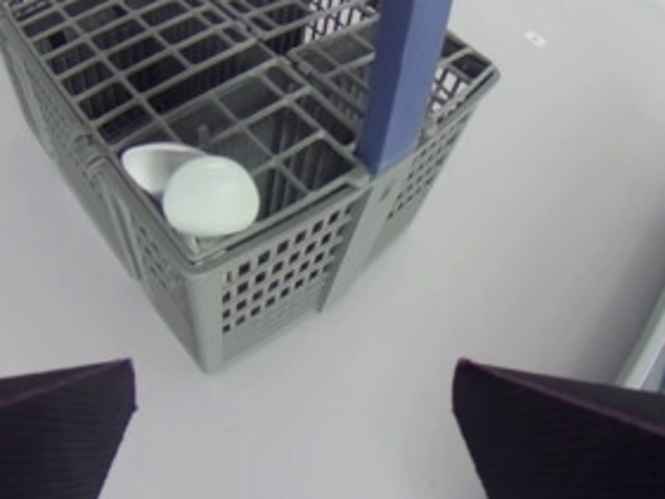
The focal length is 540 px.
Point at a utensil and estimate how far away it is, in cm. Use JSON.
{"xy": [209, 192], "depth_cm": 13.6}
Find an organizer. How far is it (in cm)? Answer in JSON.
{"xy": [197, 34], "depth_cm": 19.2}
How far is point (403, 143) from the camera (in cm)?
17.3
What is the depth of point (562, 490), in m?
0.068
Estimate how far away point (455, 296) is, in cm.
28.2
